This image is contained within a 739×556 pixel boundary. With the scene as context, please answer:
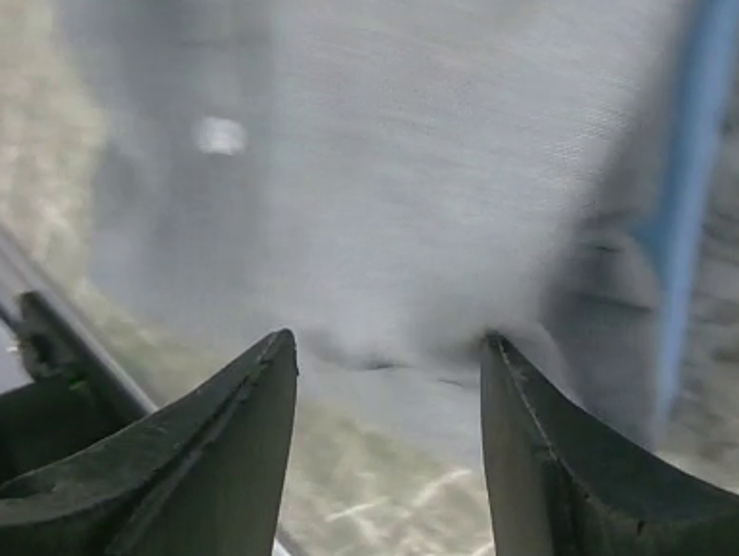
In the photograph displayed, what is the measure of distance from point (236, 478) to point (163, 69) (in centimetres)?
17.3

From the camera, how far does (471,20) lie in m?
0.161

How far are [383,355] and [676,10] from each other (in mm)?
115

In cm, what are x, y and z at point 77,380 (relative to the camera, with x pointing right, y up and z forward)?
(-18.1, -6.3, 47.7)

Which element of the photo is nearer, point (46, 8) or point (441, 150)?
point (441, 150)

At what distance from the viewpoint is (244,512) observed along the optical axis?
0.353 feet

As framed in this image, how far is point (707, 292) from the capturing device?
0.636 ft

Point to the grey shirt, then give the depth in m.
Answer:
(416, 52), 0.173 m

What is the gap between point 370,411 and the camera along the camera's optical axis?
0.229m

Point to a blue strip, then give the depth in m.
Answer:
(713, 89), 0.152 m

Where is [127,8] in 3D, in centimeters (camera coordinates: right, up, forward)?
(-7.8, 8.7, 24.3)

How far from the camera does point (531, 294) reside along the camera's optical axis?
0.579 feet

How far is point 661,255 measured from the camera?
0.170 metres

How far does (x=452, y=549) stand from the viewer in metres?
0.293

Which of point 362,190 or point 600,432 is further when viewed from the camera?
point 362,190

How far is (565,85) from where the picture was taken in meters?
0.154

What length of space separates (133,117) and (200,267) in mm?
59

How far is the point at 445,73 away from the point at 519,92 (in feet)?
0.063
